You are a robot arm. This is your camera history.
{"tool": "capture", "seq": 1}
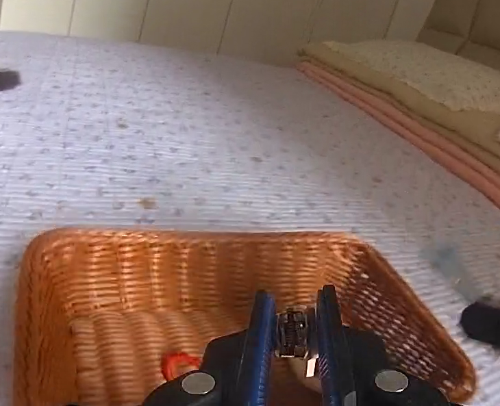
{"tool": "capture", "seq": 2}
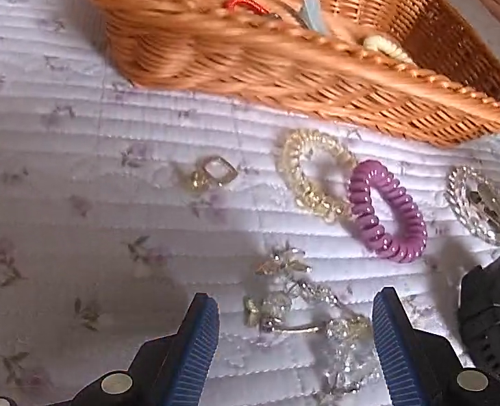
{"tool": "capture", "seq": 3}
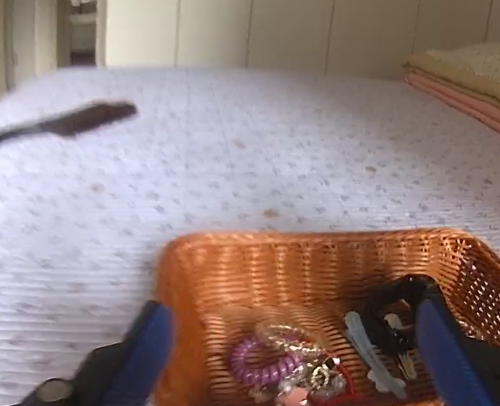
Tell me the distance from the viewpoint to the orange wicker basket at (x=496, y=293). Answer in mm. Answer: 312
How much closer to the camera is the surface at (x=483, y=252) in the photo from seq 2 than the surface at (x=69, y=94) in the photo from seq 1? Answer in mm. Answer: 481
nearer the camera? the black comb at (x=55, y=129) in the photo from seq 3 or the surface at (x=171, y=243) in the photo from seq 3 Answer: surface at (x=171, y=243) in the photo from seq 3
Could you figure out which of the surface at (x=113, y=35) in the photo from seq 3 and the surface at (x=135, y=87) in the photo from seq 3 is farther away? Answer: surface at (x=113, y=35) in the photo from seq 3
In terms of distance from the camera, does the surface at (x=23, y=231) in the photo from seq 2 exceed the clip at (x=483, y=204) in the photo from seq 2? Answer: No
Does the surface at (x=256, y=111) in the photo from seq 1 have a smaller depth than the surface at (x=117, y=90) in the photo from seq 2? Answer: No
